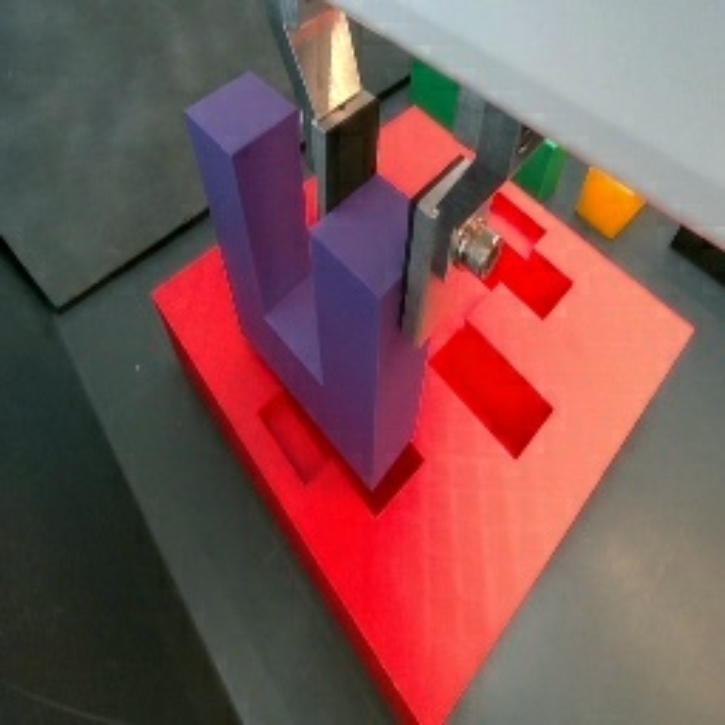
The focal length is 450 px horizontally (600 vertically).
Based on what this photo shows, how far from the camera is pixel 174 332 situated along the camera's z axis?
0.26 metres

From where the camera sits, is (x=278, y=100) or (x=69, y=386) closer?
(x=278, y=100)

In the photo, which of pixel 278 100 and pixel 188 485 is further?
pixel 188 485

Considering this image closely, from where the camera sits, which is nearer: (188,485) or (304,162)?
(188,485)

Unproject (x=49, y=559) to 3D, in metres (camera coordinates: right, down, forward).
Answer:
(-0.122, 0.058, 0.175)

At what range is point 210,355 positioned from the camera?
0.810 ft

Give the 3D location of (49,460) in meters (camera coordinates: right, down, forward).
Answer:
(-0.150, 0.035, 0.216)

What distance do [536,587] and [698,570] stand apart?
0.307 feet

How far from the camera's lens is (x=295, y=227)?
0.662 ft

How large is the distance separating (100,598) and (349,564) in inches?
4.21

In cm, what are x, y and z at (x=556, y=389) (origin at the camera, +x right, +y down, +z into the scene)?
(10.9, 1.0, 23.9)

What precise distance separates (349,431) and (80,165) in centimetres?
27.5

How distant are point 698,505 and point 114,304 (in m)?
0.41

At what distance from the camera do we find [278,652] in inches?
9.03

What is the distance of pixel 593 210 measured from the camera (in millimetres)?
369

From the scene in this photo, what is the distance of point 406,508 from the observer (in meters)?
0.21

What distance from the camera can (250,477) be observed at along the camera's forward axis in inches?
10.34

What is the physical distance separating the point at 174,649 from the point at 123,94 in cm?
30.1

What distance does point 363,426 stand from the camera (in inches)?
7.01

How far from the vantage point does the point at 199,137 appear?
0.17 m

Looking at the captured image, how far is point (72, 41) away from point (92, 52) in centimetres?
1.3

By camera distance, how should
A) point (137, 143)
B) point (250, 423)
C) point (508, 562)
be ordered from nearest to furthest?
point (508, 562) → point (250, 423) → point (137, 143)

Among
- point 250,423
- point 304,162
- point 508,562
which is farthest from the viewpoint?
point 304,162
